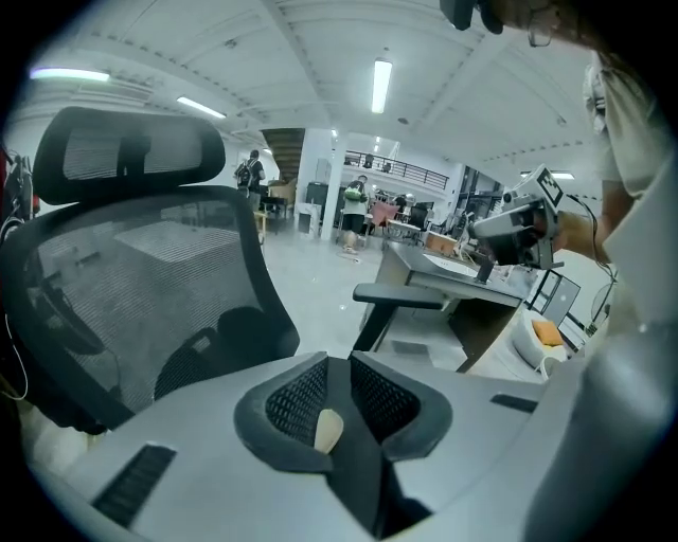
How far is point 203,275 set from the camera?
0.853 ft

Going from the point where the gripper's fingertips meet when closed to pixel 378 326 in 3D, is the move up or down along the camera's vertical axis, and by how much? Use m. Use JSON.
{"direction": "down", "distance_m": 0.105}

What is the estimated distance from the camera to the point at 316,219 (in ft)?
11.13

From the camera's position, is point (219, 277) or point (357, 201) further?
point (357, 201)

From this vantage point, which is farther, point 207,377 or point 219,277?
point 219,277

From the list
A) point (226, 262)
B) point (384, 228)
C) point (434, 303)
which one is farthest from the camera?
point (384, 228)

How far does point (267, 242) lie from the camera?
2.89m

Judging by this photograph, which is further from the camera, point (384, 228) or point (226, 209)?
point (384, 228)

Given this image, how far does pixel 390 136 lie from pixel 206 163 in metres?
4.13

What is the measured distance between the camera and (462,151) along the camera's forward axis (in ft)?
8.25

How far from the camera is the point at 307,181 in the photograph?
3.87 metres

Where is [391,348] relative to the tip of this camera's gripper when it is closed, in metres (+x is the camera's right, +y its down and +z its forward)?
(0.405, 0.542, 1.039)

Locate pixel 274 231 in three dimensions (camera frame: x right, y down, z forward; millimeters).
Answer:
(-1578, -1039, 3731)

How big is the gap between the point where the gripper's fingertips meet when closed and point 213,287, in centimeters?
31.1

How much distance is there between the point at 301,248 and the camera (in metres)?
2.94

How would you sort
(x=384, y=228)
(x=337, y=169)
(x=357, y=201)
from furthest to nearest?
(x=384, y=228) > (x=337, y=169) > (x=357, y=201)

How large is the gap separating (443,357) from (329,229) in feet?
10.99

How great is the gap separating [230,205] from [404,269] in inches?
25.57

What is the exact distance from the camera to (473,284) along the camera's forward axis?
0.57 m

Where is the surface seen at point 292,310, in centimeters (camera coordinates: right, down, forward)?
(-40.6, 33.5, 136.6)

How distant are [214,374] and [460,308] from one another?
1471 millimetres

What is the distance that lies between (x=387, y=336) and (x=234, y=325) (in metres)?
0.93

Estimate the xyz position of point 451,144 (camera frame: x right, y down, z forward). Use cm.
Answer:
(244.4, -278.8, 245.2)

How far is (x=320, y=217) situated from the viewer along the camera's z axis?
12.492 feet

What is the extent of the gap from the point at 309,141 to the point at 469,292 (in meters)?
4.56

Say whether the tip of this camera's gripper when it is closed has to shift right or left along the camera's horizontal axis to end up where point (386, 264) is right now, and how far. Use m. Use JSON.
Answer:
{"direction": "right", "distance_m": 0.275}

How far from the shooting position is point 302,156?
3.31 metres
